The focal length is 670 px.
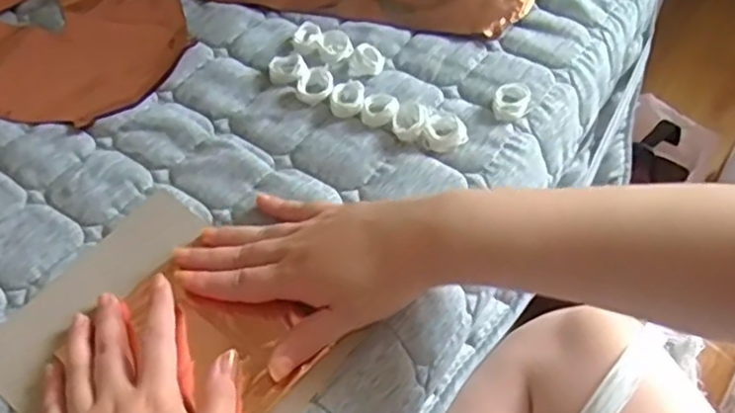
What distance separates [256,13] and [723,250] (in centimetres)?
43.2

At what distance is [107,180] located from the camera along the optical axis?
1.659 feet

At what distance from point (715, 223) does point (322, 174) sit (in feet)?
0.86

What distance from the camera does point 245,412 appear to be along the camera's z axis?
0.41 metres

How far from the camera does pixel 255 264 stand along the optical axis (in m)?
0.43

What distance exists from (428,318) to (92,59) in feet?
1.23

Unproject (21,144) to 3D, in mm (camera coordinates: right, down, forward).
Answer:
(-274, -49, 531)

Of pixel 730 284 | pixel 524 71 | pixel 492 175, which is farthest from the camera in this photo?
pixel 524 71

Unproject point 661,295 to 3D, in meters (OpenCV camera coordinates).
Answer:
(0.169, 0.051, 0.384)

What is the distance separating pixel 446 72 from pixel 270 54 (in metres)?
0.15

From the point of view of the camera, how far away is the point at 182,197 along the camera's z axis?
0.49 meters

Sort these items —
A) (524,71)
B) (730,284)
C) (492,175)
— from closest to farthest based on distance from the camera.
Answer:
(730,284), (492,175), (524,71)

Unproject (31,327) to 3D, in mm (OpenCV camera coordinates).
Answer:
(-219, 79, 437)

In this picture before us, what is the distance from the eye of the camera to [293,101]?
1.759ft

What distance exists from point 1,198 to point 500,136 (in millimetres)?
378

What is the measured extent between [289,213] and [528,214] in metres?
0.17

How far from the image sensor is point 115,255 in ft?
1.54

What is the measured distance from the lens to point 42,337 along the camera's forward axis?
433 millimetres

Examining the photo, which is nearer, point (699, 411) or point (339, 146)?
point (339, 146)

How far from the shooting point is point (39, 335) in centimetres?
43.4

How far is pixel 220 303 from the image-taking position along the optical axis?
42.9 cm

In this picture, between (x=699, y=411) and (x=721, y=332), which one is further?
(x=699, y=411)

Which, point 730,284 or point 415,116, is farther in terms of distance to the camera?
point 415,116
